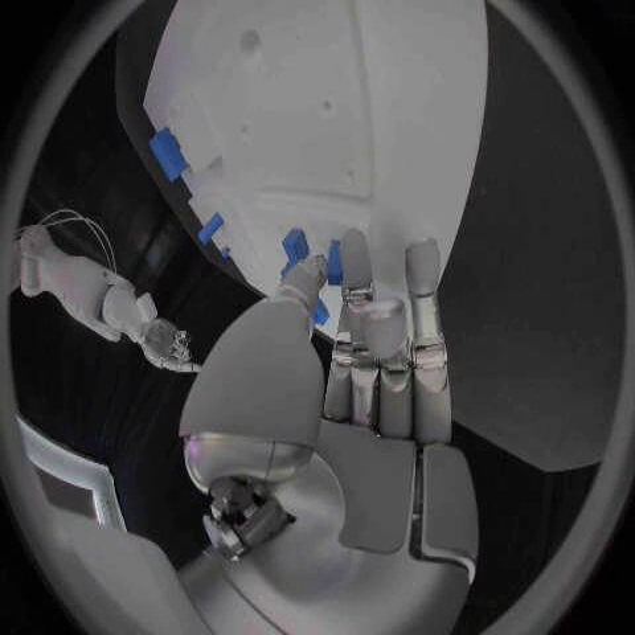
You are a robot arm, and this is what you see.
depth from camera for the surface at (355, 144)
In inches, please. 3.0 inches
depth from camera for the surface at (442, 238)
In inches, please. 3.5 inches
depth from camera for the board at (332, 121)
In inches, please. 2.8 inches
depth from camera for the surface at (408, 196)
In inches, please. 3.4 inches
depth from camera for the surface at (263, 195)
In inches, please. 5.9 inches
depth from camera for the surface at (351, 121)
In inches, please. 2.6 inches
